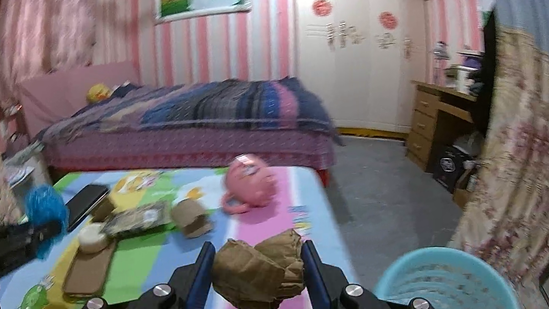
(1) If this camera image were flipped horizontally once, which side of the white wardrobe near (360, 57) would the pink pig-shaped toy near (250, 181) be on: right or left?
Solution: right
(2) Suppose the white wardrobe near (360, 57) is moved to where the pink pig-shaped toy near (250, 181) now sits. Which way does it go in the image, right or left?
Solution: left
